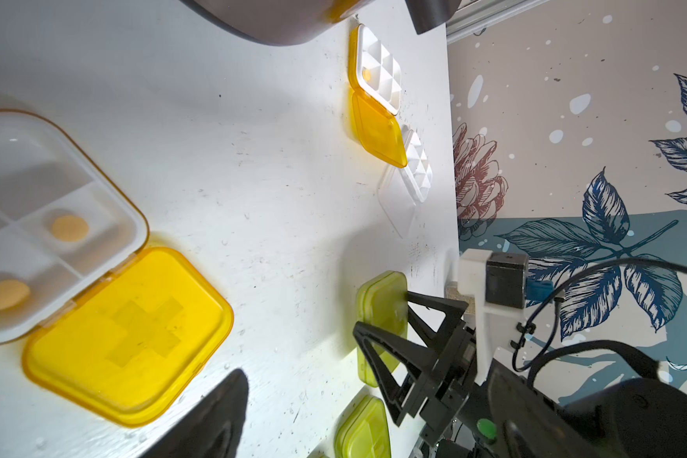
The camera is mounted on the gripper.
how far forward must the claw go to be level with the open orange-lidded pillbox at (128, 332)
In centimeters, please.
Approx. 3.9cm
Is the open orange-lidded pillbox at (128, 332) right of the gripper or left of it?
Left
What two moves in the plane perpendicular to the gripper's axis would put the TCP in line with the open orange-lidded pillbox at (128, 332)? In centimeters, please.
Left: 12.6cm, down: 2.0cm
